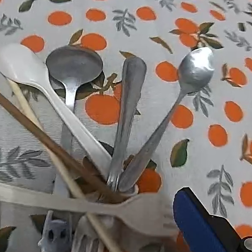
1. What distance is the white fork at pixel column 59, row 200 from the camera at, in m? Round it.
approx. 0.15 meters
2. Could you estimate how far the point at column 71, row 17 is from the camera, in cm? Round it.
approx. 22 centimeters
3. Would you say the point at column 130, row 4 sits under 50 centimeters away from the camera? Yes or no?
yes
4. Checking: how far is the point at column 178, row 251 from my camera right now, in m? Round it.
approx. 0.15 meters
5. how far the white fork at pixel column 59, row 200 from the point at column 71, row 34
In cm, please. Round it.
approx. 14 centimeters
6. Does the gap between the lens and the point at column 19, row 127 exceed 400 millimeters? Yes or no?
no
